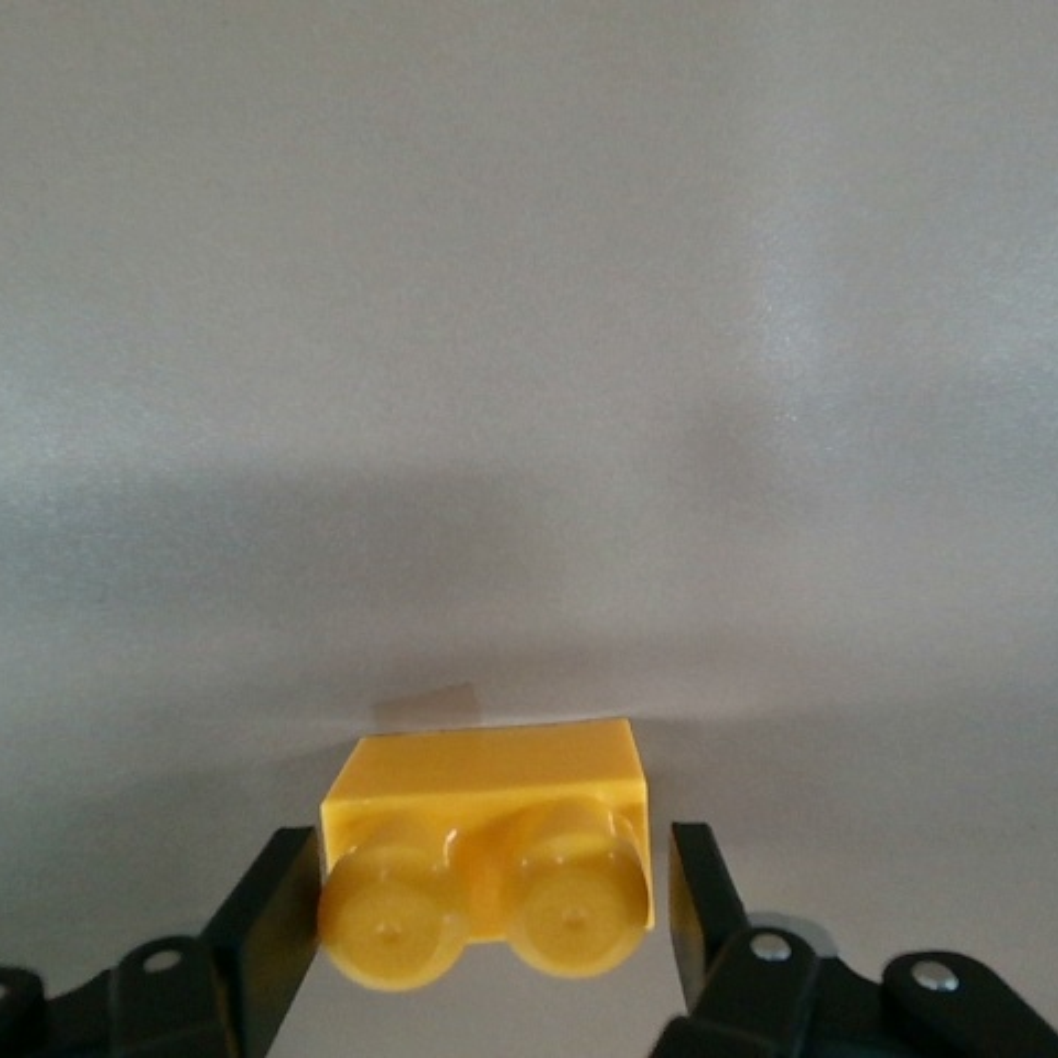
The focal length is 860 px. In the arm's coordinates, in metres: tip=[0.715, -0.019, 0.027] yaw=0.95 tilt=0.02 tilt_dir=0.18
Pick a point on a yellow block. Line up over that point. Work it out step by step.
Yellow block: at (470, 836)
Spot straight below the gripper: (495, 861)
Offset right in the image ≈ -0.005 m
Offset up in the image ≈ 0.007 m
Image right, in the arm's axes = (cos(yaw), sin(yaw)) = (cos(0.95), sin(0.95)) = (0.582, 0.813)
Image up, in the arm's axes = (-sin(yaw), cos(yaw)) = (-0.813, 0.582)
Move = offset right × image right + offset up × image up = -0.005 × (0.582, 0.813) + 0.007 × (-0.813, 0.582) = (-0.009, 0.000) m
Target = tip + move = (0.715, -0.019) + (-0.009, 0.000) = (0.706, -0.019) m
Distance to move = √((-0.009)² + 0.000²) = 0.009 m
Lined up before the move (within 0.02 m)? 0.009 < 0.02, so yes
